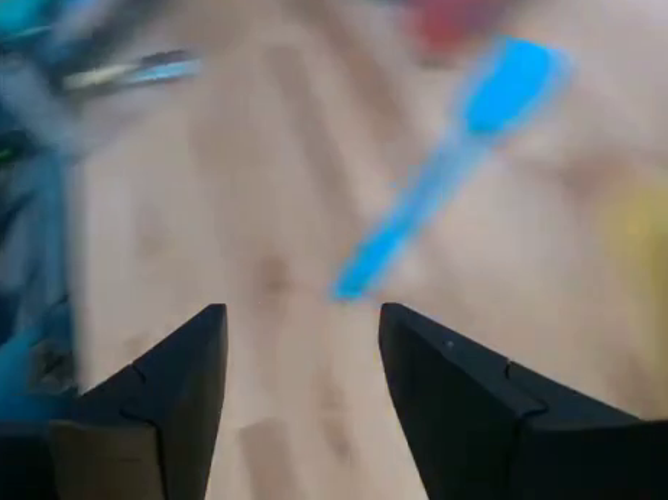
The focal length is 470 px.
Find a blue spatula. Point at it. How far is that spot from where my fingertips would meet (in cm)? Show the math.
Where the fingertips would meet: at (310, 319), depth ≈ 10.9 cm
Blue spatula: at (519, 78), depth ≈ 29.3 cm
Forward = object depth − fingertip depth = 29.3 − 10.9 = 18.4 cm
Right of the fingertips ≈ 15.0 cm
Down from the fingertips ≈ -12.0 cm
Straight-line distance = √(forward² + right² + down²) = √(18.4² + 15.0² + (-12.0)²) = 26.6 cm
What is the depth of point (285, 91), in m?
0.416
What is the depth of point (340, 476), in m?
0.293
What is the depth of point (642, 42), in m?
0.258
